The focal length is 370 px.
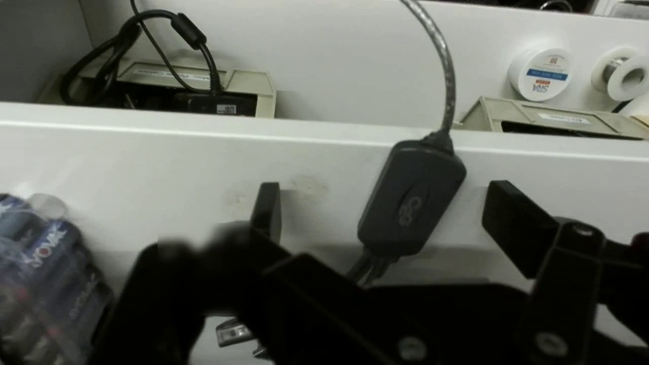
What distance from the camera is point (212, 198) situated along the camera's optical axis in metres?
0.171

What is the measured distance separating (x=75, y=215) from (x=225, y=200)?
0.234ft

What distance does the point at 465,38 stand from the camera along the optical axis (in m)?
0.471

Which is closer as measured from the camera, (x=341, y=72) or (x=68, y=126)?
(x=68, y=126)

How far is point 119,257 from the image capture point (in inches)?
7.51

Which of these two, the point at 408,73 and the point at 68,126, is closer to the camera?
the point at 68,126

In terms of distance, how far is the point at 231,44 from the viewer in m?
0.467

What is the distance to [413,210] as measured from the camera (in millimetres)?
157

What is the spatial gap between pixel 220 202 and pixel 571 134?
1.533 feet

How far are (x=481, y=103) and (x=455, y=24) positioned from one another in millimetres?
105

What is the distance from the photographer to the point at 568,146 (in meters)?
0.167

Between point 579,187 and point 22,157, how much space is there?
0.802 feet

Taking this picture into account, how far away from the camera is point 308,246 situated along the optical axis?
190mm

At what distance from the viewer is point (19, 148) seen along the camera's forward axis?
154 millimetres

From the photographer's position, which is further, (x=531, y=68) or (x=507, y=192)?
(x=531, y=68)

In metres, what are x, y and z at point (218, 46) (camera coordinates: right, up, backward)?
(-0.135, 0.172, -0.468)

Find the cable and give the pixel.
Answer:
(412, 198)

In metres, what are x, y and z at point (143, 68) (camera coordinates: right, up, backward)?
(-0.204, 0.129, -0.415)
